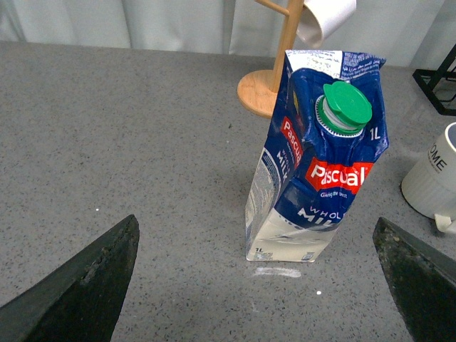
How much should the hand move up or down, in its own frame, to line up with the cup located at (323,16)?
6.3 cm up
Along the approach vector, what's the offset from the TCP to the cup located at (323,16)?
35.4 cm
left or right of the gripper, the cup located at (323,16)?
Right
